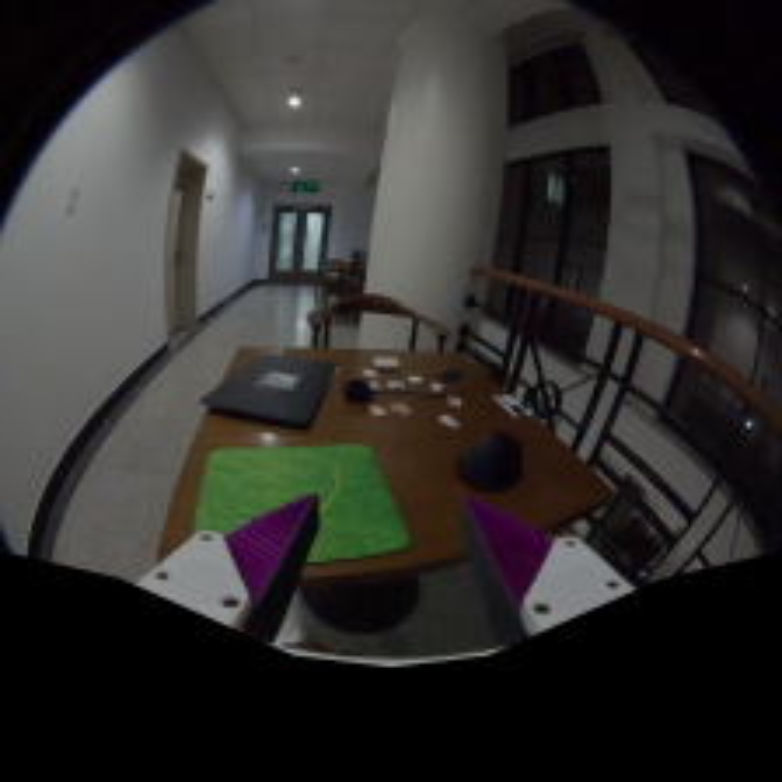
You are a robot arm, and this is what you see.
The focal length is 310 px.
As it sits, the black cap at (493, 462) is 0.073 metres tall.
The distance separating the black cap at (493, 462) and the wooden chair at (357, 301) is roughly 1.267 metres.
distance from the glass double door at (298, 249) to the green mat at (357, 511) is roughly 7.180 metres
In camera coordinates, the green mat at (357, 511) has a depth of 0.357 metres.
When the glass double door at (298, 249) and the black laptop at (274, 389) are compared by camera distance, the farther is the glass double door.
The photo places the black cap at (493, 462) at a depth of 0.412 metres.
